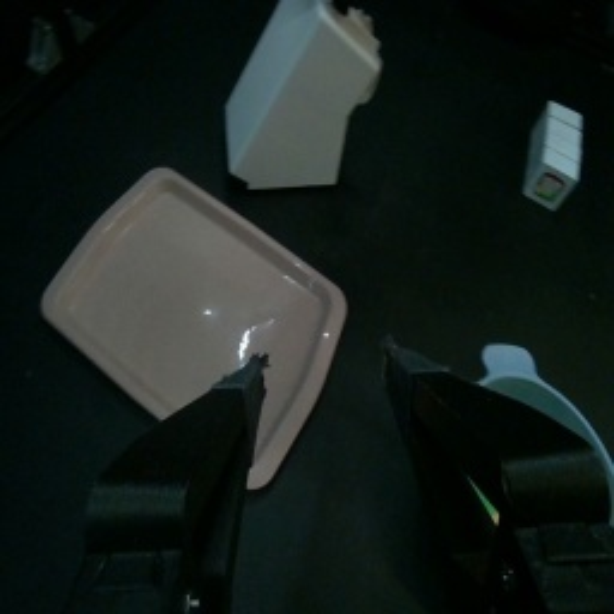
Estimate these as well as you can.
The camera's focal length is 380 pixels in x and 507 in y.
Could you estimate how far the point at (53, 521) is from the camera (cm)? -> About 26.8 centimeters.
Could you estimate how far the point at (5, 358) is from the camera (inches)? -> About 12.2 inches.
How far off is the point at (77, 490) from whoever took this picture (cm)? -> About 27.7 centimeters.
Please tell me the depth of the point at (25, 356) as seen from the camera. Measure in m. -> About 0.310 meters.
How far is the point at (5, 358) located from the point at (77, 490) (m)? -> About 0.111 meters.
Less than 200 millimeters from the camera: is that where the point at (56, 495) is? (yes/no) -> No.
